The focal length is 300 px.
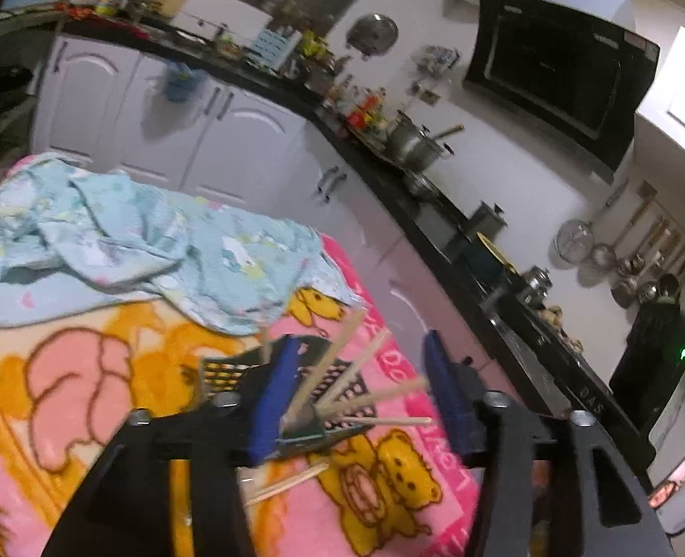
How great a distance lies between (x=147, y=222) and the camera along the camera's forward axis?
0.362 m

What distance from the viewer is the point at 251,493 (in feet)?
0.848

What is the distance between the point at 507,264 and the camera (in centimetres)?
70.0

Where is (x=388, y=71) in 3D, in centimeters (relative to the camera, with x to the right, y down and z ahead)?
(29.2, -136.4, 164.6)

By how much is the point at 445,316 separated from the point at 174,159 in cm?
125.5

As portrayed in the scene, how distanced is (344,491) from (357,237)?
2.362 ft

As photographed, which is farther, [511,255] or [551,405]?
[511,255]

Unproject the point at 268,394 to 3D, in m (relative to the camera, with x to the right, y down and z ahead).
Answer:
(-0.024, 0.037, 0.089)

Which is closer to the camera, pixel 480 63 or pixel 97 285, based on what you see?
pixel 97 285

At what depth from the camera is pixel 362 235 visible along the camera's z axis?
2.959 feet

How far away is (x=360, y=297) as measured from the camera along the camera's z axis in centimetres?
67.3

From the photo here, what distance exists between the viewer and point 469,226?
1.048 m

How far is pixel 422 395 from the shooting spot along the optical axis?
1.804 feet

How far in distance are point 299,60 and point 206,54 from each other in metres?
0.628

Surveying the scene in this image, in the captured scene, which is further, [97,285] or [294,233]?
[294,233]

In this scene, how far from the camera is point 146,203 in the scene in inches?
14.94

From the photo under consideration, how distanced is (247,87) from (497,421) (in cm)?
133.5

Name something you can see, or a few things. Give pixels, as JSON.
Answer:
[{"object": "pink bear-print blanket", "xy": [87, 375]}]
